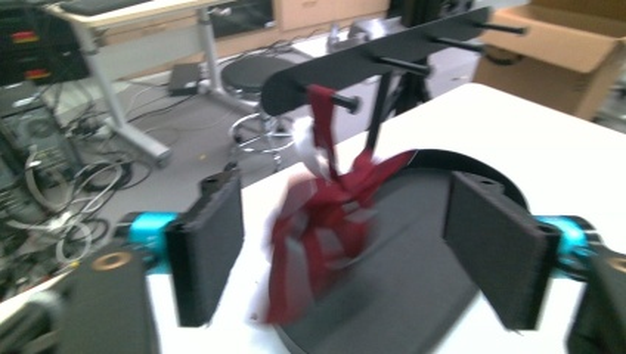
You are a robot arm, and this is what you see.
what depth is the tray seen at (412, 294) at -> 0.280 metres.
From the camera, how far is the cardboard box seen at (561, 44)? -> 1.316 metres.
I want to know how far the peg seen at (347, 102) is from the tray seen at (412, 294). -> 0.196 metres.
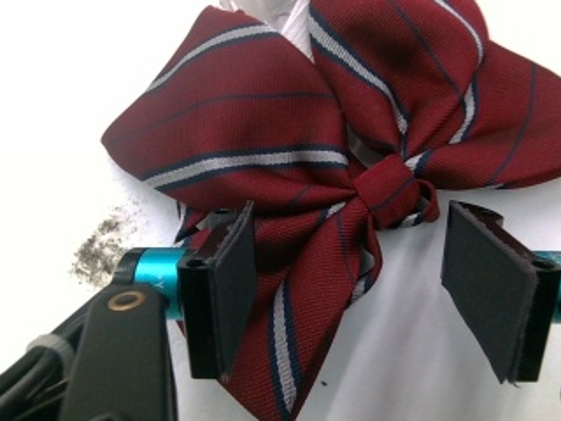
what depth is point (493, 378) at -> 0.102 metres.
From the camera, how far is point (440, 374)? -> 0.104 metres.
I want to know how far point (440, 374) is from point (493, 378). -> 0.014 metres.
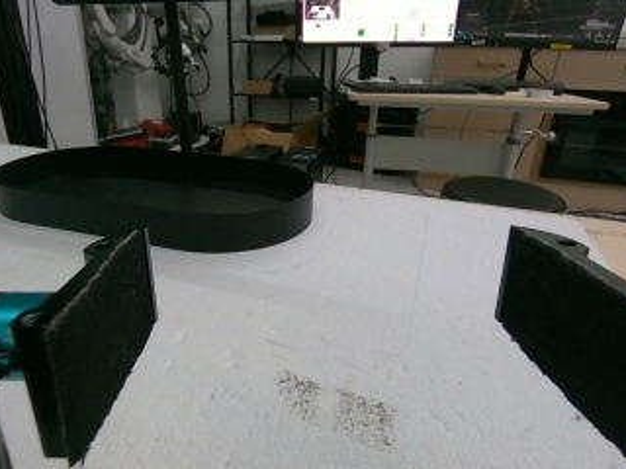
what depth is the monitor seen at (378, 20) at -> 1.648 metres.
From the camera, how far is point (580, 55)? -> 2.159 metres.
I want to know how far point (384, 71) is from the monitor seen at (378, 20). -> 1.486 metres.
